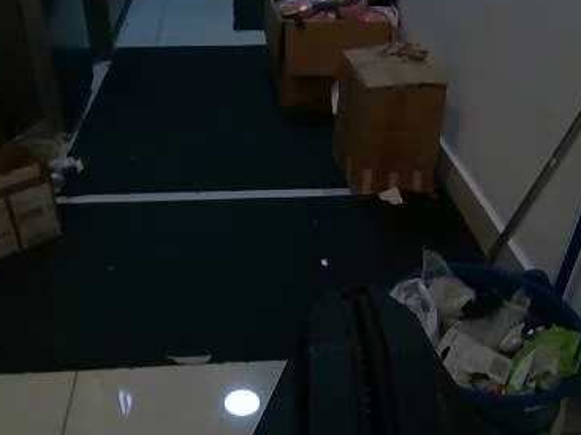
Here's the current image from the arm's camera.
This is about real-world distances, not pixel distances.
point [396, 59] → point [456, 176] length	33 centimetres
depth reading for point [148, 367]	117 centimetres
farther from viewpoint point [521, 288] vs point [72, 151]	Point [72, 151]
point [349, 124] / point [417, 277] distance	76 centimetres
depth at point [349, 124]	168 centimetres
